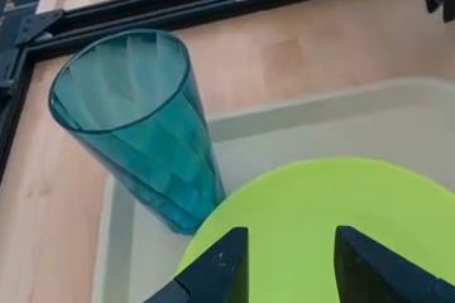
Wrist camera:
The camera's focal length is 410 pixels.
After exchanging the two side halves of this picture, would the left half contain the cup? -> no
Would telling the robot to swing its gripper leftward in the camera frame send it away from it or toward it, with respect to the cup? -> toward it
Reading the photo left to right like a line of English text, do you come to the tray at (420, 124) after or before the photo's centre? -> after
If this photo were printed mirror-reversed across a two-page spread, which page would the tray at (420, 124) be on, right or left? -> left
